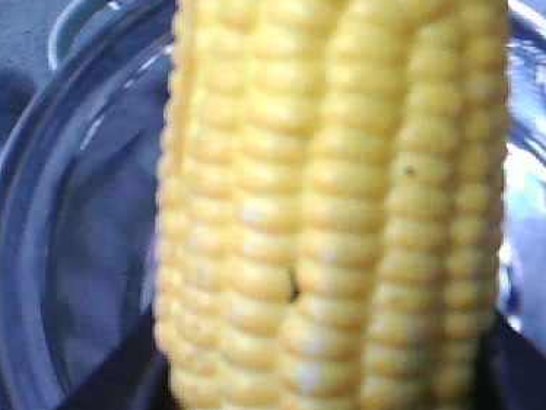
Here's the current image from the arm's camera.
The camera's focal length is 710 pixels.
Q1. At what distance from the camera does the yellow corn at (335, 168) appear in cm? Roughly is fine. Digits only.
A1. 8

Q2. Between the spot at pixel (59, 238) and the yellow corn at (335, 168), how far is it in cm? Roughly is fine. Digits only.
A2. 21

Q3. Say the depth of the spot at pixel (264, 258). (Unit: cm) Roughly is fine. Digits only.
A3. 8

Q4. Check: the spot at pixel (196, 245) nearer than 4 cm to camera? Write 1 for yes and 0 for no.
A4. 0

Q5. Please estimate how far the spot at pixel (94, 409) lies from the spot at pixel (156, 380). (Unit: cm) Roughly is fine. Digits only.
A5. 1

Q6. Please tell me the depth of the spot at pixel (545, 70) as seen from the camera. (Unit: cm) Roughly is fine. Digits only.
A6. 24

